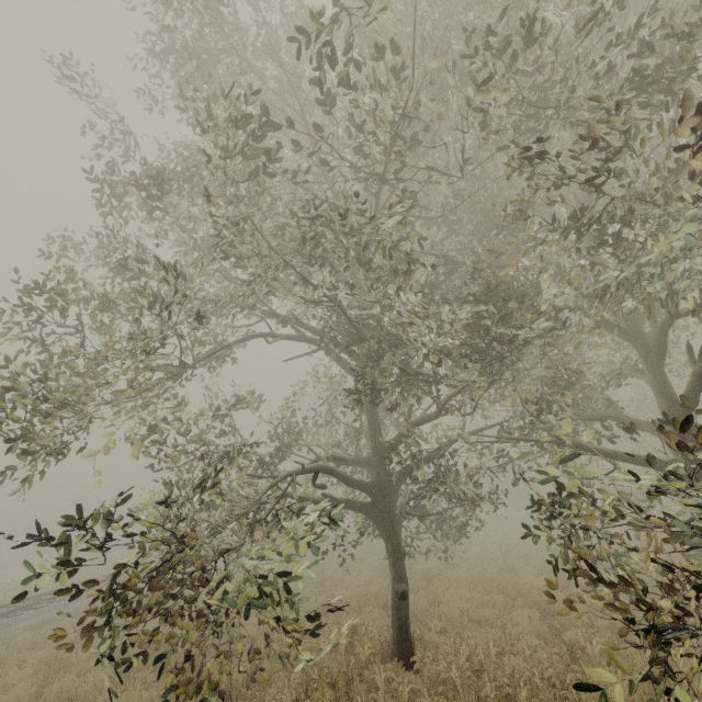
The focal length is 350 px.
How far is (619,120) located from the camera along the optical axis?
2871 mm

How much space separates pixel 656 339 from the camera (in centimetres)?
622

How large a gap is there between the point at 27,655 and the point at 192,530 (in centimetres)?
1086

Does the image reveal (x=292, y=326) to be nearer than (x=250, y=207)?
No

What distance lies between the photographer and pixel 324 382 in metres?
13.2

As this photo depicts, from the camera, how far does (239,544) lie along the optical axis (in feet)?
15.8

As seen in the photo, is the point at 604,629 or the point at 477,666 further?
the point at 604,629

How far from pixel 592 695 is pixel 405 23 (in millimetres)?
13932

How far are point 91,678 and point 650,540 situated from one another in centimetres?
1115

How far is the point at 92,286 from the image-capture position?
21.1 ft

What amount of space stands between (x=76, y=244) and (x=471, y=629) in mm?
13141

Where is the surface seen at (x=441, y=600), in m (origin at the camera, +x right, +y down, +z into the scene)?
(2.91, 8.01, 11.27)

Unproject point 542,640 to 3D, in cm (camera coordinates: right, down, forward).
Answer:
(403, 608, 738)

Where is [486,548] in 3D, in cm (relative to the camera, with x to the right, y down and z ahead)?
(676, 988, 1752)

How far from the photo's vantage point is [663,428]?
256 cm

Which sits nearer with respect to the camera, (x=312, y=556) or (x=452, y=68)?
(x=452, y=68)

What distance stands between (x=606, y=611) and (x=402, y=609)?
4.42 metres

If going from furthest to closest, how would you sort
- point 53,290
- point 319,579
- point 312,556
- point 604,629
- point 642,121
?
1. point 312,556
2. point 319,579
3. point 604,629
4. point 53,290
5. point 642,121

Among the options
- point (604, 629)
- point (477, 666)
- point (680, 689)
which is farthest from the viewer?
point (604, 629)

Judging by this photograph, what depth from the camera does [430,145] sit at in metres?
7.75

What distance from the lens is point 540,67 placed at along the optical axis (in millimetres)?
4246

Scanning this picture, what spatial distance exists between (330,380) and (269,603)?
8934mm
